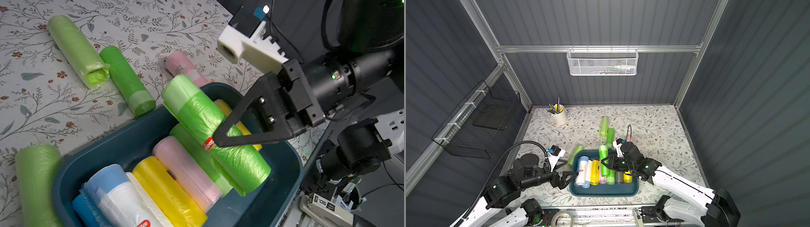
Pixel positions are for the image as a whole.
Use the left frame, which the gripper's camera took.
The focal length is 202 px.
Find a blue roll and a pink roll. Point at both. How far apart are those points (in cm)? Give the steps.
Blue roll: at (96, 220), depth ≈ 24.5 cm
Pink roll: at (187, 169), depth ≈ 31.5 cm
Offset across the image ≈ 11.4 cm
Depth offset = 31.5 − 24.5 = 7.0 cm
Distance = √(offset across the image² + depth offset²) = √(11.4² + 7.0²) = 13.4 cm
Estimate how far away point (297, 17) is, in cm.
65.5
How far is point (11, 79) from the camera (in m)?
0.342
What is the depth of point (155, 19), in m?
0.560
